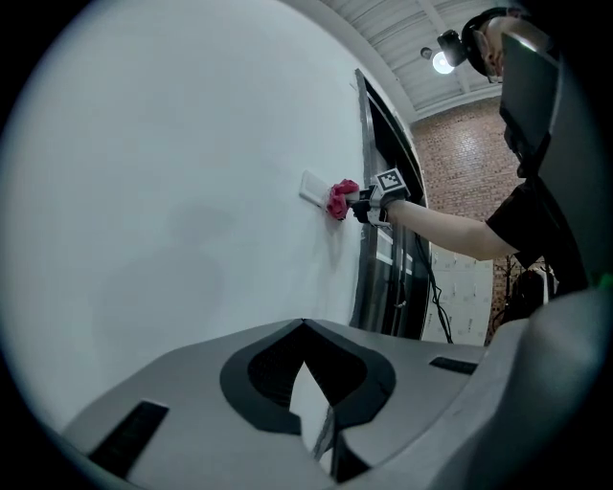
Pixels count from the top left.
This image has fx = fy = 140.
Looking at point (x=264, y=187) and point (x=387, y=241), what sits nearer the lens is point (x=264, y=187).
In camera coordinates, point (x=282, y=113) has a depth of 34.1 centimeters.
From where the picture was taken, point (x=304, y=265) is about 35.4 centimeters away.
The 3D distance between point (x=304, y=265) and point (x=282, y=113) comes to 44.4 centimeters.
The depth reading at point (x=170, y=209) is 19.0 centimeters.
